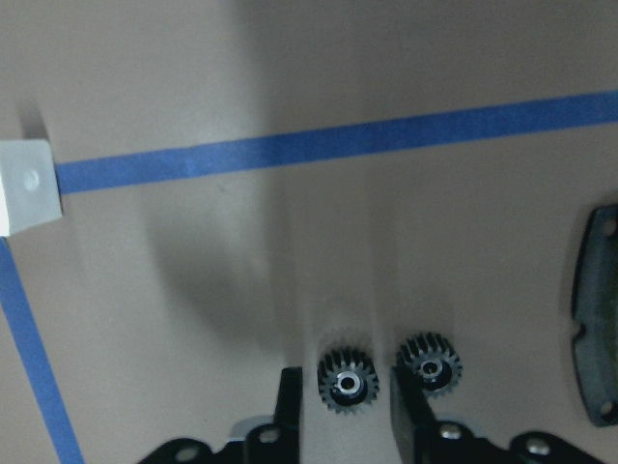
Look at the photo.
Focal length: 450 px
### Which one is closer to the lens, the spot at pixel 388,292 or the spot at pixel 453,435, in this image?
The spot at pixel 453,435

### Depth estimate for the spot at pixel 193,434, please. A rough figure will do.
Around 18 cm

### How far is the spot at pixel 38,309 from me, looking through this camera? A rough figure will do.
Around 16 cm

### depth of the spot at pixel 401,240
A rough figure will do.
Around 15 cm

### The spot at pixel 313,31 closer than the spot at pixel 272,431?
No

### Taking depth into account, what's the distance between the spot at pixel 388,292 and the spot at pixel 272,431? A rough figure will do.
Around 7 cm

